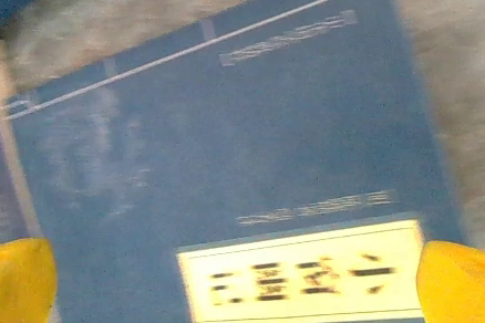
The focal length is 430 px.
how far left-right is the navy book at (239, 181) relative to the hand
Tell me briefly.
Looks like 0.1cm right.

Looking down the gripper's axis, how far ahead of the tips is the navy book at (239, 181)? Tell me briefly.
About 6.5cm.

